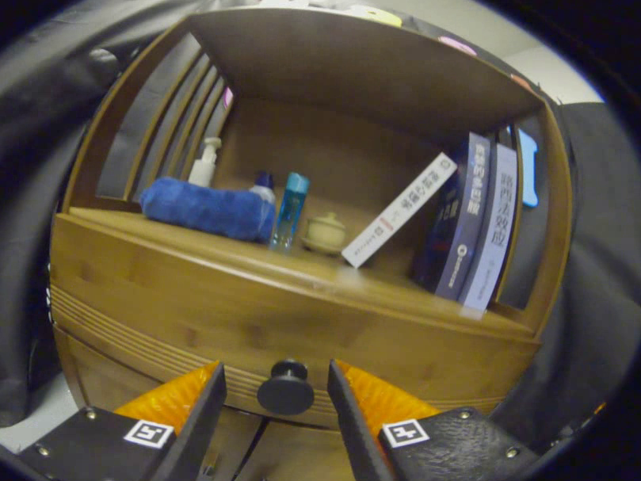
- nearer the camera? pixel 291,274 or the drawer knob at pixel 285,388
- the drawer knob at pixel 285,388
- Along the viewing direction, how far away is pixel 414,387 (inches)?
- 7.2 in
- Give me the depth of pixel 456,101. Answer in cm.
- 35.9 cm
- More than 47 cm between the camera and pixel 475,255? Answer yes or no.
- no
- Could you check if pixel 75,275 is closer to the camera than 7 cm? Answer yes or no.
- no
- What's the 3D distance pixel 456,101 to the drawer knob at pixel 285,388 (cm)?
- 53.5 cm
